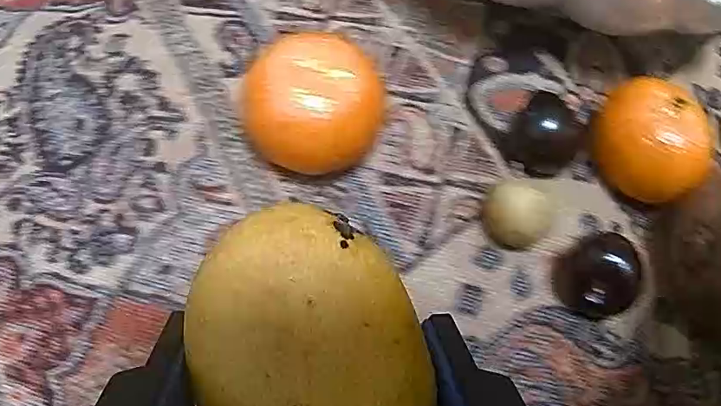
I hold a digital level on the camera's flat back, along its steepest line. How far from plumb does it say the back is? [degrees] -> ~61°.
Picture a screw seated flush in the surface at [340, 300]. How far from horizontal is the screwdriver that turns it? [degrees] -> ~80°.
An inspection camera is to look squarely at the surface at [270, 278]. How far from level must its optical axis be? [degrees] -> ~79°.
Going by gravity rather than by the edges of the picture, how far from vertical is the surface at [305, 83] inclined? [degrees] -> ~75°.
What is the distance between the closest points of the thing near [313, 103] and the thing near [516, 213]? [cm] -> ~3.9 cm.
